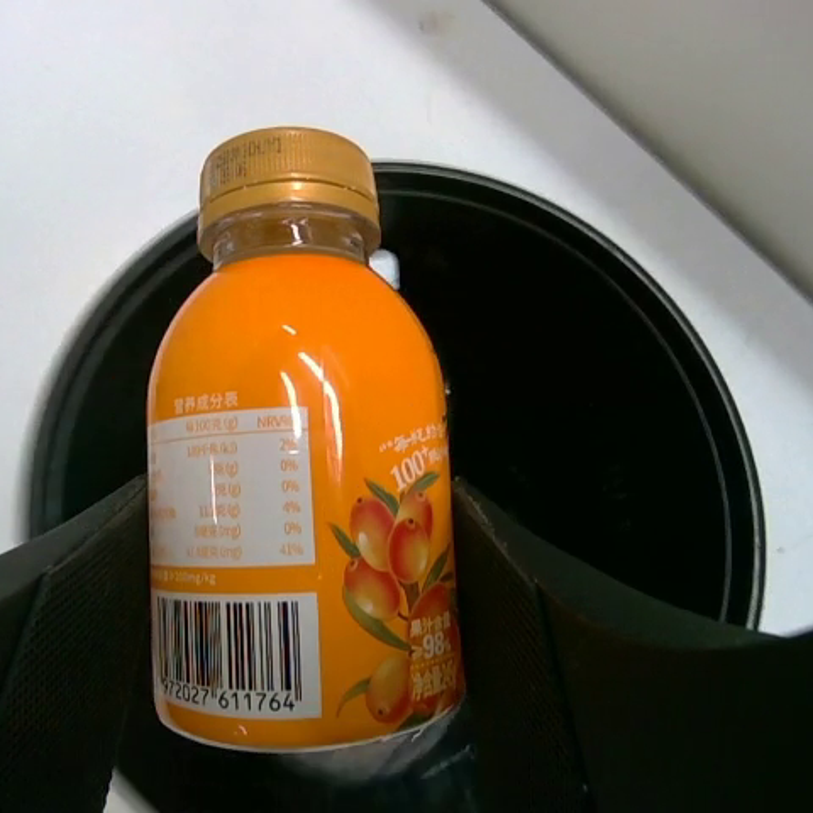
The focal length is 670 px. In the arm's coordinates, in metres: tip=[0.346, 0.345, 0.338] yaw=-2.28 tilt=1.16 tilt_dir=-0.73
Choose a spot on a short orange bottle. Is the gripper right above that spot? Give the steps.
Short orange bottle: pixel (298, 492)
Where the gripper would land: (304, 490)
Gap right in the image ≈ -0.001 m
Gap up in the image ≈ -0.006 m
Image right, in the arm's axes = (cos(yaw), sin(yaw)) = (cos(-2.28), sin(-2.28)) = (-0.651, -0.759)
Image up, in the arm's axes = (-sin(yaw), cos(yaw)) = (0.759, -0.651)
Move = gap right * image right + gap up * image up = -0.001 * (-0.651, -0.759) + (-0.006) * (0.759, -0.651) = (-0.004, 0.005) m
New position = tip + move = (0.346, 0.345) + (-0.004, 0.005) = (0.342, 0.350) m
Distance to move = sqrt((-0.004)^2 + 0.005^2) = 0.006 m
Lined up (within 0.02 m)? 0.006 < 0.02, so yes
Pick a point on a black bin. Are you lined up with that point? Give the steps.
Black bin: pixel (637, 407)
Where the gripper would land: (304, 490)
Gap right in the image ≈ 0.129 m
Gap up in the image ≈ 0.048 m
Image right, in the arm's axes = (cos(yaw), sin(yaw)) = (cos(-2.28), sin(-2.28)) = (-0.651, -0.759)
Image up, in the arm's axes = (-sin(yaw), cos(yaw)) = (0.759, -0.651)
Move = gap right * image right + gap up * image up = 0.129 * (-0.651, -0.759) + 0.048 * (0.759, -0.651) = (-0.048, -0.129) m
New position = tip + move = (0.346, 0.345) + (-0.048, -0.129) = (0.298, 0.216) m
Distance to move = sqrt((-0.048)^2 + (-0.129)^2) = 0.138 m
Lined up (within 0.02 m)? 0.138 >= 0.02, so no
